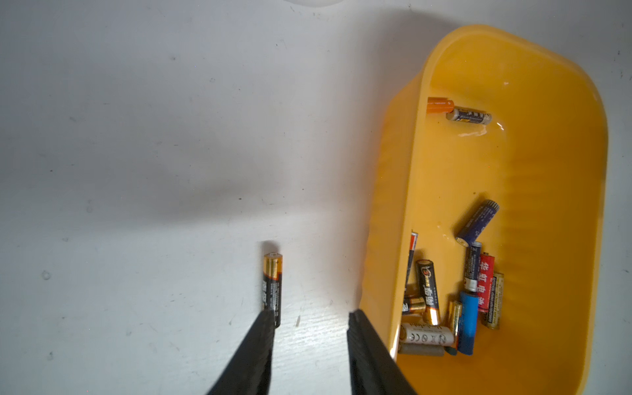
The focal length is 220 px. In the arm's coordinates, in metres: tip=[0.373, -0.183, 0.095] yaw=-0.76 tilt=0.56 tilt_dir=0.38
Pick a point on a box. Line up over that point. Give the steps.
Box: at (547, 170)
Going straight down, the gripper lands at: (287, 266)
Offset right in the image ~ 0.220 m
Offset up in the image ~ 0.072 m
Image right, in the arm's axes = (cos(yaw), sin(yaw)) = (cos(-0.76), sin(-0.76)) = (0.725, -0.689)
Image up, in the arm's axes = (-sin(yaw), cos(yaw)) = (0.689, 0.725)
Move = offset right * image right + offset up * image up = 0.220 * (0.725, -0.689) + 0.072 * (0.689, 0.725) = (0.209, -0.099) m
Goal = tip + move = (0.373, -0.183) + (0.209, -0.099) = (0.582, -0.282) m
Distance to move = sqrt(0.209**2 + (-0.099)**2) = 0.231 m
Lined up to begin with (within 0.02 m)? 0.231 >= 0.02, so no
